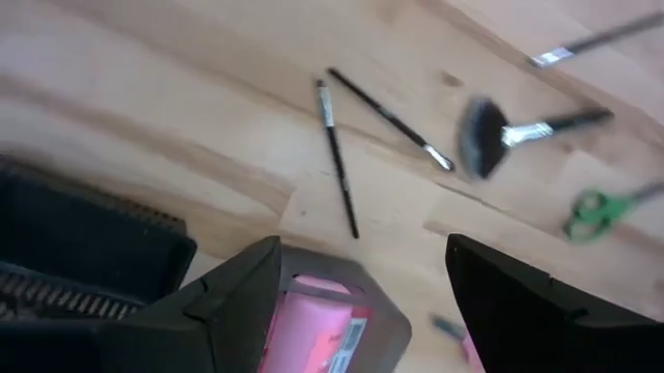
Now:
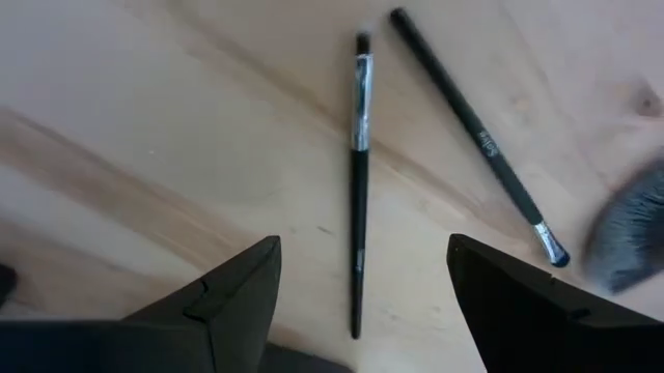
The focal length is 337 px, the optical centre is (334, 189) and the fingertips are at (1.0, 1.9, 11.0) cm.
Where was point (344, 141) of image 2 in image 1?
[321, 125]
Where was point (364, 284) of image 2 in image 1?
[352, 200]
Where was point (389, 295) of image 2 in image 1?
[367, 205]
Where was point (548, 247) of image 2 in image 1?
[441, 161]
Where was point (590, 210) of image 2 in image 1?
[451, 135]
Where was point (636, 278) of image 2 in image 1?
[492, 164]
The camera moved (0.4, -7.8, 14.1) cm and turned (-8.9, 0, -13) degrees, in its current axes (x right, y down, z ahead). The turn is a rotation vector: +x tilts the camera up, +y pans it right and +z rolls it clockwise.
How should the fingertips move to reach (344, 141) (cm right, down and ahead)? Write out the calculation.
In image 1: (321, 125)
Lens distortion: small
Corrected for the turn = (321, 125) rotated by (8.9, 0, 13) degrees = (342, 68)
Disparity in y = 68 - 141 = -73 px
Pixels from centre = 68 - 189 = -121 px
Depth = (focal length × move down - pixels from centre × move ahead) / disparity = (337 × (-7.8) - (-121) × 14.1) / (-73) = (-2628.6 - (-1706.1)) / (-73) = -922.5 / (-73) = 12.6 cm
Right of the camera = (x - centre x) × depth / focal length = (344 - 334) × 12.6 / 337 = 0.4 cm
Down from the camera = (y - centre y) × depth / focal length = (141 - 189) × 12.6 / 337 = -1.8 cm
Offset = (right, down, depth) - fingertips = (0.4, -1.8, 12.6) - (1.0, 1.9, 11.0) = (-0.6, -3.7, 1.6) cm
Between the fingers? no
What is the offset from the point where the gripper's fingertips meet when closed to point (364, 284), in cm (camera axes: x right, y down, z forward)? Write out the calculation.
In image 1: (352, 200)
Lens distortion: small
Corrected for the turn = (352, 200) rotated by (8.9, 0, 13) degrees = (355, 152)
Disparity in y = 152 - 284 = -132 px
Pixels from centre = 152 - 189 = -37 px
Depth = (focal length × move down - pixels from centre × move ahead) / disparity = (337 × (-7.8) - (-37) × 14.1) / (-132) = (-2628.6 - (-521.7)) / (-132) = -2106.9 / (-132) = 16.0 cm
Right of the camera = (x - centre x) × depth / focal length = (364 - 334) × 16.0 / 337 = 1.4 cm
Down from the camera = (y - centre y) × depth / focal length = (284 - 189) × 16.0 / 337 = 4.5 cm
Offset = (right, down, depth) - fingertips = (1.4, 4.5, 16.0) - (1.0, 1.9, 11.0) = (0.4, 2.6, 5.0) cm
Between the fingers? no
